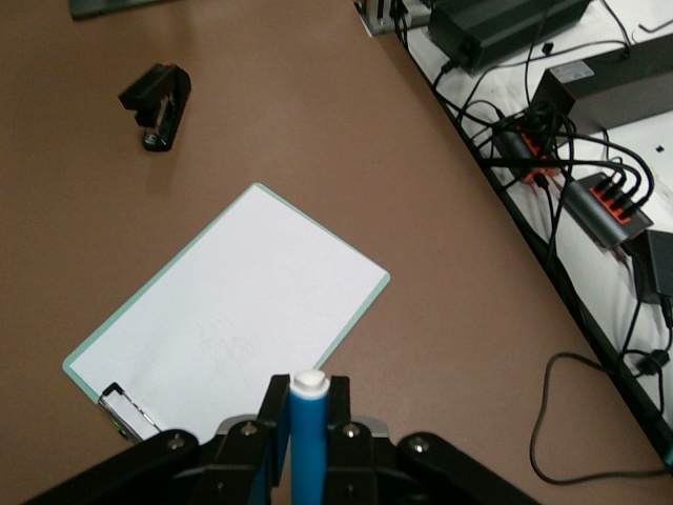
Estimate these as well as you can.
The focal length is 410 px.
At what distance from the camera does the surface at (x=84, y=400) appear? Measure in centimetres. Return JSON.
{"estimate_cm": 42.0}
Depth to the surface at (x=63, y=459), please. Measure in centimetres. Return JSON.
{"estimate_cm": 39.6}
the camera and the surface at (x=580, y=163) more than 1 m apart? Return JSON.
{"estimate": false}
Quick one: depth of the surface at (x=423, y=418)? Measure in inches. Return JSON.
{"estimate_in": 16.2}
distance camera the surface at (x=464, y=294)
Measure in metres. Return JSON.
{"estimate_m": 0.471}
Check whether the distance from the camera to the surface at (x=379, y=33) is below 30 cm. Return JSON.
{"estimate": false}
